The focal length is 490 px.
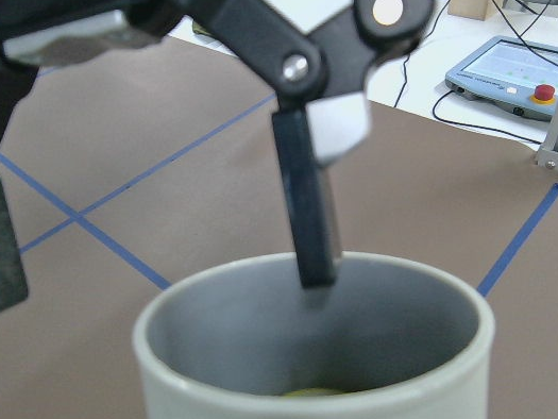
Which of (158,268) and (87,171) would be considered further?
(87,171)

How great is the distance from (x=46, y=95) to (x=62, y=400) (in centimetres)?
58.0

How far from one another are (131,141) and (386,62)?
594 millimetres

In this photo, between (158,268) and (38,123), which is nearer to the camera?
(158,268)

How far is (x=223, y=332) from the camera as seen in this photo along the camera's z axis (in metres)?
0.152

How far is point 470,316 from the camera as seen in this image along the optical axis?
13.0cm

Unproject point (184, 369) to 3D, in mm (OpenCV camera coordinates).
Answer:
(-28, 47, 143)

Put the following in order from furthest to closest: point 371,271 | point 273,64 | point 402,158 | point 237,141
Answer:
point 237,141 > point 402,158 > point 371,271 > point 273,64

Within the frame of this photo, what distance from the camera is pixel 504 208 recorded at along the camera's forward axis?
509 mm

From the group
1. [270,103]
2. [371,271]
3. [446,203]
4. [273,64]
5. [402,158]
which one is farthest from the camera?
[270,103]

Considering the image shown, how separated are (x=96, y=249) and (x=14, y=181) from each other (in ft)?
0.647

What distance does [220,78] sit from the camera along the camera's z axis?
2.615ft

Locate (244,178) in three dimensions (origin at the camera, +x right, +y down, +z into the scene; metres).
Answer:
(-0.041, -0.038, 0.588)

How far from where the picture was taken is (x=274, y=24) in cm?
11.8

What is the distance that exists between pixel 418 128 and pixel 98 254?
41.8 centimetres

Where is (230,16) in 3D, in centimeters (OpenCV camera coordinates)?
(-1.2, -4.7, 12.0)

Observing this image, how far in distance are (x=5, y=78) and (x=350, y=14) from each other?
0.335 feet

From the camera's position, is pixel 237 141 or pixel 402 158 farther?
pixel 237 141

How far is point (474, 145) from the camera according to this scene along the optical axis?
597 mm

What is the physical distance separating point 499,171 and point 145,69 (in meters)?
0.595

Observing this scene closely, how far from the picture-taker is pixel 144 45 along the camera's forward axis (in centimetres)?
13.9

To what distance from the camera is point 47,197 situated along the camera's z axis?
592 millimetres

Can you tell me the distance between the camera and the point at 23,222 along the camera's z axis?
22.02 inches
